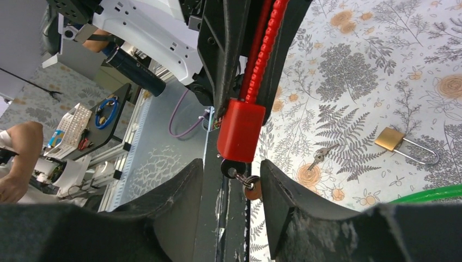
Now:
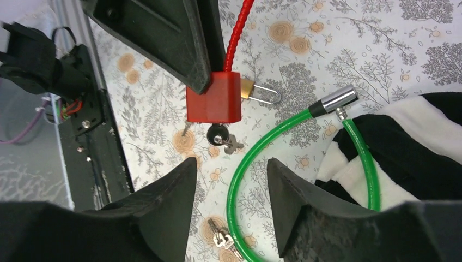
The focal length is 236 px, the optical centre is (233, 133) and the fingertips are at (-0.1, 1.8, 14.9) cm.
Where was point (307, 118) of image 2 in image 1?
out of view
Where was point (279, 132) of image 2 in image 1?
[428, 198]
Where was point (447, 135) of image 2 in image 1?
out of view
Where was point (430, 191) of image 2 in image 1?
out of view
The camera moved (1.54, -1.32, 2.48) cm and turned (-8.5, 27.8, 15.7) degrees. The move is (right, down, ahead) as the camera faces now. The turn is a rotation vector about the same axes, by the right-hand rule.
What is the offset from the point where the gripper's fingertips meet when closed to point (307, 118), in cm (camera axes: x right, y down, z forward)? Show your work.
Same point in image 1: out of view, so can't triangulate
Depth by eye ≈ 31.3 cm
Right of the camera = (x - centre x) · depth / focal length = (307 - 233) · 31.3 / 236 = 9.8 cm
Down from the camera = (y - centre y) · depth / focal length = (118 - 133) · 31.3 / 236 = -2.0 cm
Offset = (right, down, depth) - fingertips = (9.8, -2.0, 31.3) - (-0.1, 1.8, 14.9) = (9.9, -3.8, 16.4) cm
Between the fingers? no
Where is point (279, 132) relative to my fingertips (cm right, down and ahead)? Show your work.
Same point in image 1: (428, 198)
Lens distortion: small
Without the rotation = (428, 198) rotated by (8.5, -27.8, -15.7) degrees = (285, 123)
Parallax in y = 123 - 132 = -9 px, too small to triangulate
Depth by eye ≈ 32.7 cm
Right of the camera = (x - centre x) · depth / focal length = (279 - 233) · 32.7 / 236 = 6.4 cm
Down from the camera = (y - centre y) · depth / focal length = (132 - 133) · 32.7 / 236 = -0.1 cm
Offset = (right, down, depth) - fingertips = (6.4, -0.1, 32.7) - (-0.1, 1.8, 14.9) = (6.5, -1.9, 17.8) cm
Between the fingers? no
